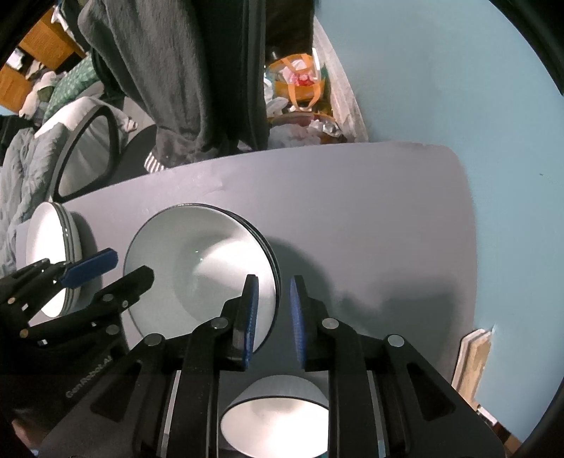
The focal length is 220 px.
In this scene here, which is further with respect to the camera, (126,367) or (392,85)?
(392,85)

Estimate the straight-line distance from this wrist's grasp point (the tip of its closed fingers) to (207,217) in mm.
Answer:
64

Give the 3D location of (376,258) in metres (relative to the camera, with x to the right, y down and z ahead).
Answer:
(0.097, 0.027, 0.187)

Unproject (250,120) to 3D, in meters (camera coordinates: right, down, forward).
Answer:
(-0.024, -0.111, 0.202)

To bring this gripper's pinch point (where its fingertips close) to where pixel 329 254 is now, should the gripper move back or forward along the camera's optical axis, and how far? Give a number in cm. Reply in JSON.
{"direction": "forward", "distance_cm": 6.3}

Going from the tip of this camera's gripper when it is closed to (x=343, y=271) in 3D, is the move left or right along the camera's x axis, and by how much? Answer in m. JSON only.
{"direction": "right", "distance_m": 0.064}

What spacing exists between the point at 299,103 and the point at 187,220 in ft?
2.265

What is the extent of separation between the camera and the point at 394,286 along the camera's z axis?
18.3 centimetres

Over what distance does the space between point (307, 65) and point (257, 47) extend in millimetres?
674

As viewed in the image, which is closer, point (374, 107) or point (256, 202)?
point (256, 202)

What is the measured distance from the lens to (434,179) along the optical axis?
184mm

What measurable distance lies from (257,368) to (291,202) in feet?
0.560

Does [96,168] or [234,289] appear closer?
[234,289]

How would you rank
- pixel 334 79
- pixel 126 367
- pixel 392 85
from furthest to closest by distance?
pixel 334 79
pixel 392 85
pixel 126 367

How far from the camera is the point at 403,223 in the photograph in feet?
0.611

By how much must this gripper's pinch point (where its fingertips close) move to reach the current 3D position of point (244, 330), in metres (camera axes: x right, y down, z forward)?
(-0.012, 0.002, -0.053)

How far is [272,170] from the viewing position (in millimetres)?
204

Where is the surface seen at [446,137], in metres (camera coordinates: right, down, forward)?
(0.227, -0.120, 0.198)

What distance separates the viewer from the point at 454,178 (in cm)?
18.1

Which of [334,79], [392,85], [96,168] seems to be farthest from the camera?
[96,168]

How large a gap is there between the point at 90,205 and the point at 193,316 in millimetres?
227

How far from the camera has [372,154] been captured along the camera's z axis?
0.194m

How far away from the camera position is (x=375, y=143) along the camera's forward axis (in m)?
0.195

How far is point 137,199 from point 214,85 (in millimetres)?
187

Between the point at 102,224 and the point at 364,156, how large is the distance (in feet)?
1.060

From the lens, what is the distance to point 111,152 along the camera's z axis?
18.39 inches

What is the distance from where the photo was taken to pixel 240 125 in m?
0.325
